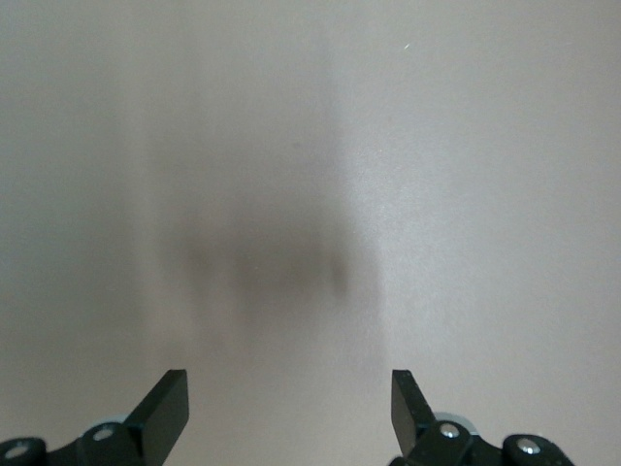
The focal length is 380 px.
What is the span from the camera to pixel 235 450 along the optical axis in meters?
0.242

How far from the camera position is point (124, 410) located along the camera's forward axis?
247mm

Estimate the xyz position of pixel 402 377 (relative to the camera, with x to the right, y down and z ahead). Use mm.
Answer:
(34, 53, 142)

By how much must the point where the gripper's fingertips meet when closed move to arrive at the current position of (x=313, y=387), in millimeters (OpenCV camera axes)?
(11, 32, 70)

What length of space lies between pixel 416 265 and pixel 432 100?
98mm

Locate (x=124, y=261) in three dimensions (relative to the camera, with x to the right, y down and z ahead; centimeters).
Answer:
(-12.1, 1.6, 23.9)

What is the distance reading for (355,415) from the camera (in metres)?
0.234

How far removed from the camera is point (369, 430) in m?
0.234

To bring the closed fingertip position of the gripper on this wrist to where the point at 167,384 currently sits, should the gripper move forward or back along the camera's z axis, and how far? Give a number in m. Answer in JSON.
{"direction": "back", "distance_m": 0.027}

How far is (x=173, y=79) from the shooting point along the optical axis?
0.228 m

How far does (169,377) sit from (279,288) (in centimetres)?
9.9

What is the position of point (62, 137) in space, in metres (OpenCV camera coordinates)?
(-0.157, -0.063, 0.233)

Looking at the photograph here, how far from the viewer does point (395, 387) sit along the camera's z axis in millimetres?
140

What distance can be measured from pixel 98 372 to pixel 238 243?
0.419 feet

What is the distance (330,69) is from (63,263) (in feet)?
0.681

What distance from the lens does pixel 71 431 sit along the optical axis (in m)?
0.250

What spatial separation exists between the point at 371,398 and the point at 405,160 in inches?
5.84

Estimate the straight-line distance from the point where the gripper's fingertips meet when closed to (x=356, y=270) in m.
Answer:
0.087

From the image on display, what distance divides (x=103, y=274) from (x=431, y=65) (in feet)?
0.787

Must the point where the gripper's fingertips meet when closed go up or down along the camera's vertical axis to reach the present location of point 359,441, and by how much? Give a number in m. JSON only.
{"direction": "down", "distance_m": 0.066}

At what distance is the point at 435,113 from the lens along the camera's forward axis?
0.221 metres

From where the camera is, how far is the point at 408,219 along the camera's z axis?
0.228m
